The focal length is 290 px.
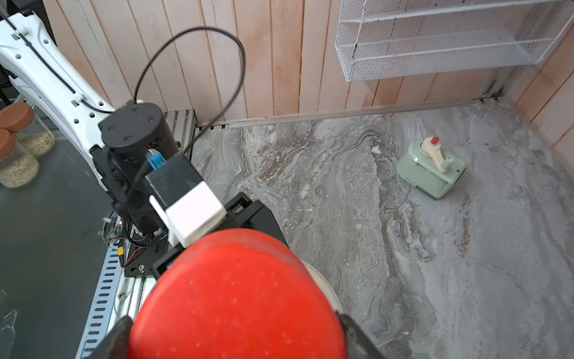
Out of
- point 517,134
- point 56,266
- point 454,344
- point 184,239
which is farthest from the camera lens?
point 517,134

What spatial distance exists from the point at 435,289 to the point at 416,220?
109 millimetres

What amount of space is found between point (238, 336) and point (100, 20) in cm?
70.0

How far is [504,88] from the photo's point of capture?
737 mm

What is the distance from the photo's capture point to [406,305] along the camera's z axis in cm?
46.4

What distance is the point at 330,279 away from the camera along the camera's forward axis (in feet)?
1.583

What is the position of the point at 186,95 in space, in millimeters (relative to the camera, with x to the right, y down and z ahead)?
(-263, -203, 706)

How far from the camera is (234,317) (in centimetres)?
7.5

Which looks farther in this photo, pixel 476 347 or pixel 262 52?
pixel 262 52

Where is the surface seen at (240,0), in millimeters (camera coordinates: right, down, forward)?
(-96, -332, 554)

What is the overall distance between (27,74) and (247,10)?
422 mm

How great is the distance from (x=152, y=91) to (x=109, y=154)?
515mm

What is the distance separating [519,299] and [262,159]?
44.9 centimetres

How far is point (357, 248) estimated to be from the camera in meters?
0.513

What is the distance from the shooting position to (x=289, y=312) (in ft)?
0.255

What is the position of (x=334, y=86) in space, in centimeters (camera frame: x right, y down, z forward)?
(10.8, -21.3, 72.7)

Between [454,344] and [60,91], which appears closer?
[60,91]

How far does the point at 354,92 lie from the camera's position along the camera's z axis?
746 millimetres

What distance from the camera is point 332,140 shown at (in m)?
0.651

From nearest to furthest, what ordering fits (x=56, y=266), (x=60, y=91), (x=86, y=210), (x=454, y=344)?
(x=60, y=91), (x=454, y=344), (x=56, y=266), (x=86, y=210)

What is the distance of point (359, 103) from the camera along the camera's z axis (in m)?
0.774

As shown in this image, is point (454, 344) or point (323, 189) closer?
point (454, 344)

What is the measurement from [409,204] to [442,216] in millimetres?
52
